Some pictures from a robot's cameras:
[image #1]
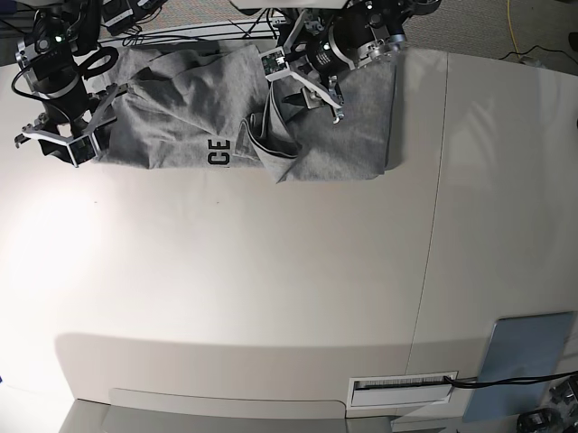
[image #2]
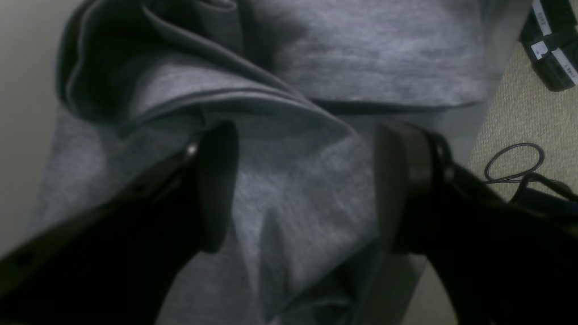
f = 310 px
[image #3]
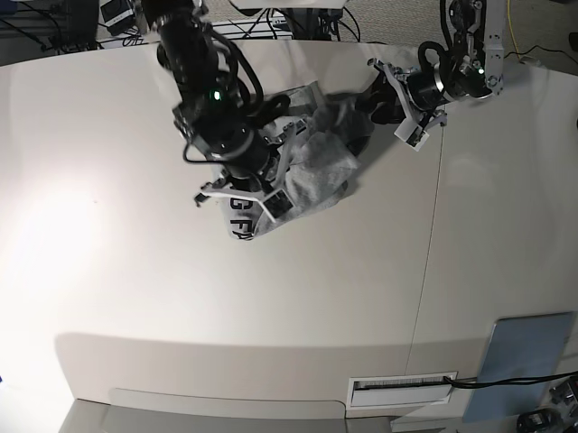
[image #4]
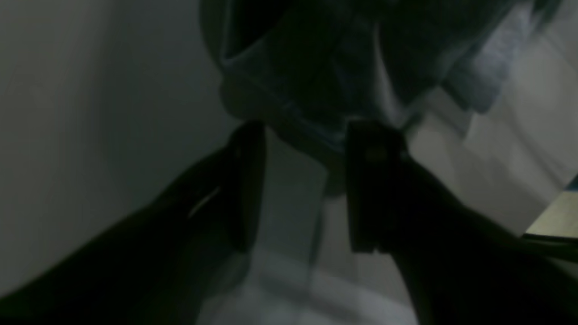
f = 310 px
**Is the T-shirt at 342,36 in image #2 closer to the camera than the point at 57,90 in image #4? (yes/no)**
no

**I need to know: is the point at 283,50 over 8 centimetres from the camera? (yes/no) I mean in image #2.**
yes

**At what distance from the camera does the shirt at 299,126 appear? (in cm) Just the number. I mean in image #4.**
11.8

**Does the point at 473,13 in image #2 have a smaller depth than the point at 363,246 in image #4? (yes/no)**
no

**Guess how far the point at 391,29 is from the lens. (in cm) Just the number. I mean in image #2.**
13.9

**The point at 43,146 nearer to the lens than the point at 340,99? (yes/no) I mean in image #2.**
no

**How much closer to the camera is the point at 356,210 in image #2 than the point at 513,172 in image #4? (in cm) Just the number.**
2.2

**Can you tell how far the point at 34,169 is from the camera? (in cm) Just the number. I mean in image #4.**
10.0

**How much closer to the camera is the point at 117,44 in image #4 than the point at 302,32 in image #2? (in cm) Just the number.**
3.2

